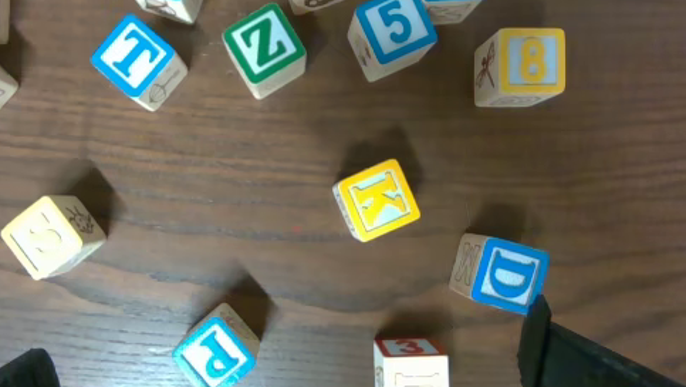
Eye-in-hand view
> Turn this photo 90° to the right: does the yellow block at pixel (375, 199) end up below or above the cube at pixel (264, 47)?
below
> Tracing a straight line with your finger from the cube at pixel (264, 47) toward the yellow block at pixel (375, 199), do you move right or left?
right
